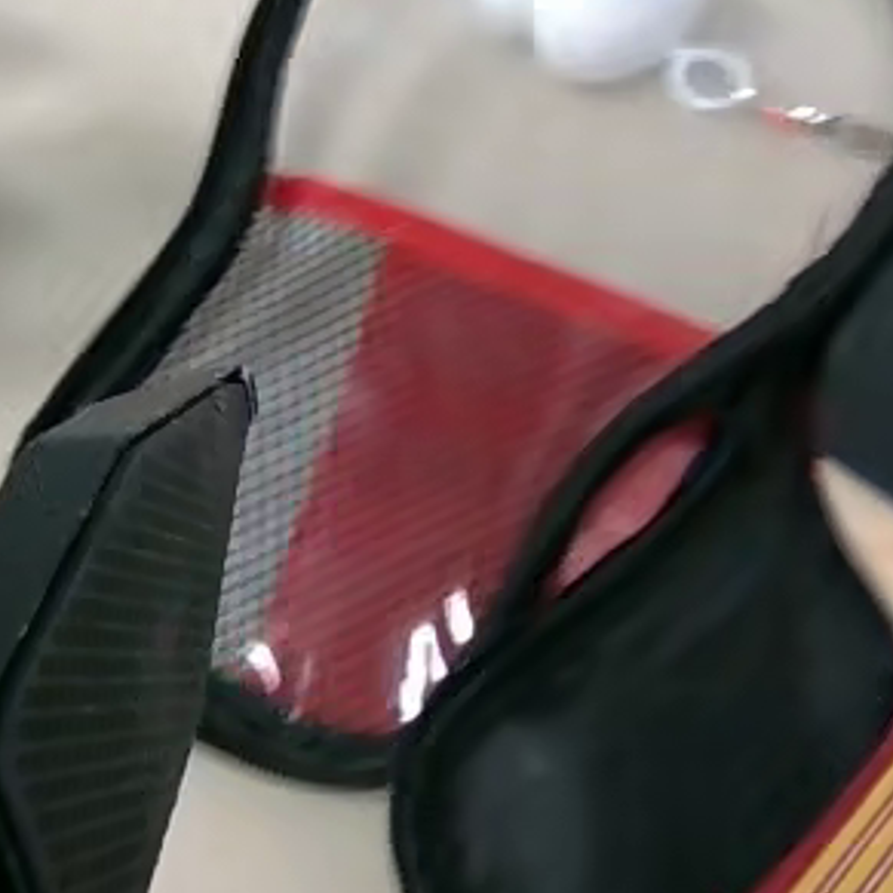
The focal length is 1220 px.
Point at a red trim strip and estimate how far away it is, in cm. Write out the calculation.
Position in the image: (495, 271)
Opposite edges: (268, 182), (702, 346)
Span in pixels = √((702 - 268)² + (346 - 182)²) = 464 px
Actual span ≈ 11.3 cm
Depth = focal length · actual span / span in pixels = 1220 · 11.3 / 464 = 29.7 cm
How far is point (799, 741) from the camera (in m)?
0.215
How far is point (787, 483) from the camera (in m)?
0.246
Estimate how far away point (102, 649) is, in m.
0.071
